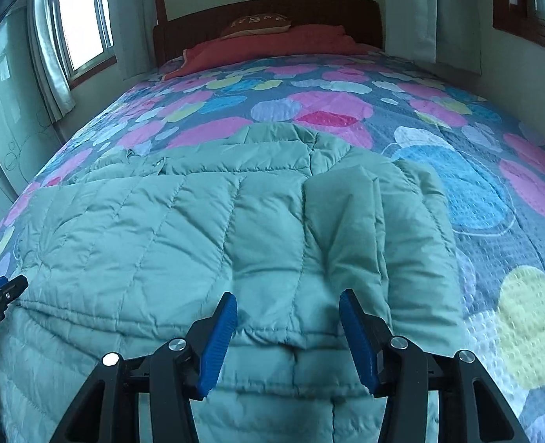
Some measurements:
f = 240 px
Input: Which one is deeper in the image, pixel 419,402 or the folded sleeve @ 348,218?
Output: folded sleeve @ 348,218
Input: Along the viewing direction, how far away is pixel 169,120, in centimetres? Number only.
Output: 42.5
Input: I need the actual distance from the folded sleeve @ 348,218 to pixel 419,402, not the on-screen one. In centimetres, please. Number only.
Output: 11.0
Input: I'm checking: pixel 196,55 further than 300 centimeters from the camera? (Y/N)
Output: N
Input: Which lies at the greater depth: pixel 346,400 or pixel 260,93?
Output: pixel 260,93
